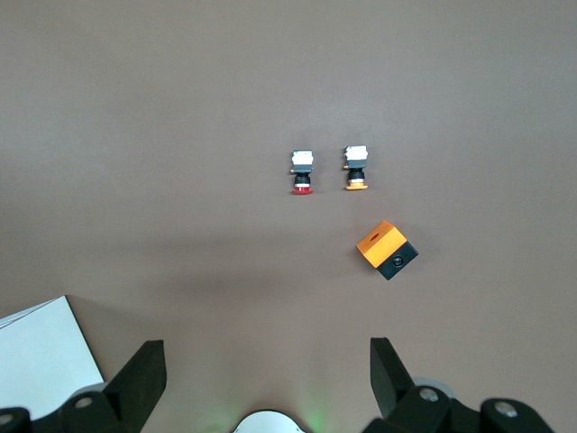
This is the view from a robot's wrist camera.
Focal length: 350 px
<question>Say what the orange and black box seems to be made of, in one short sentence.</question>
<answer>The orange and black box seems to be made of plastic.</answer>
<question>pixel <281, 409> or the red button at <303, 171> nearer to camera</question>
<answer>the red button at <303, 171></answer>
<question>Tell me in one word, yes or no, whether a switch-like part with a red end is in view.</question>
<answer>Yes</answer>
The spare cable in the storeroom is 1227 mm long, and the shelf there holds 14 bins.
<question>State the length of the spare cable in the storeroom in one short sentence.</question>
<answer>The spare cable in the storeroom is 1227 mm long.</answer>
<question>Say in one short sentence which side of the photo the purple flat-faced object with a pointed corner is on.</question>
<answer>The flat-faced object with a pointed corner is white, not purple, and it is on the left side.</answer>
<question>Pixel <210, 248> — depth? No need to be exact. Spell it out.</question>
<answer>six hundred seventy-five millimetres</answer>
